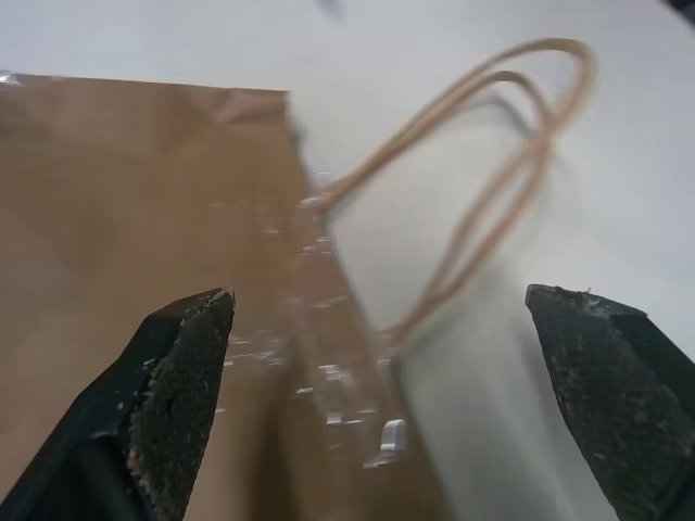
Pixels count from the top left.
Prompt: How far into the scene is the spot at pixel (595, 304), counting from the camera? Measure in meters. Tell me briefly.
Response: Close to 0.081 m.

Prompt: i need the depth for the spot at pixel (444, 123)
Measure in meters. Answer in a sentence.
Response: The camera is 0.174 m from the spot at pixel (444, 123).

Prompt: What is the direct line distance between the spot at pixel (595, 304) and the spot at pixel (180, 338)? Measure in meters. Tell me briefly.
Response: Best guess: 0.076 m.

Prompt: Give me the range from the camera to the spot at pixel (430, 137). Measure in meters. Tell me briefly.
Response: About 0.175 m from the camera.

Prompt: The spot at pixel (19, 100) and the spot at pixel (198, 334): which one is nearer to the camera? Tell me briefly.
Response: Looks like the spot at pixel (198, 334).

Prompt: Could you estimate how far the spot at pixel (180, 338) is from the camera? Measure in meters. Tell me briefly.
Response: Somewhere near 0.072 m.

